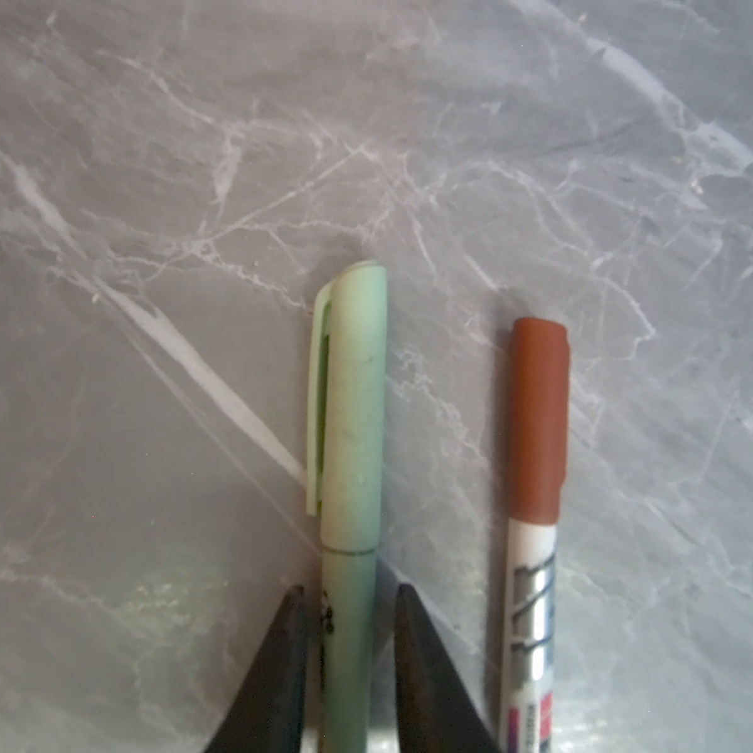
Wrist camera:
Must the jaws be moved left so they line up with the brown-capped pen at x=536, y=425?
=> nope
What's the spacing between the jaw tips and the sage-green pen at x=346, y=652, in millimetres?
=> 10 millimetres from the fingertips.
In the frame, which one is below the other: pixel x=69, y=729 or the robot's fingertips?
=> Pixel x=69, y=729 appears below the robot's fingertips in the frame.
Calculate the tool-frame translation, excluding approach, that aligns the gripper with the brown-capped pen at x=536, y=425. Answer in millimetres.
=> Move 40 millimetres right and 36 millimetres up.
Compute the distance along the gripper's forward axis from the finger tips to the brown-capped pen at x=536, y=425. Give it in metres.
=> 0.015 metres forward.
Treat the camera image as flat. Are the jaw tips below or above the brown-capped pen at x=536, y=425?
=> The jaw tips appear below the brown-capped pen at x=536, y=425 in the camera image.
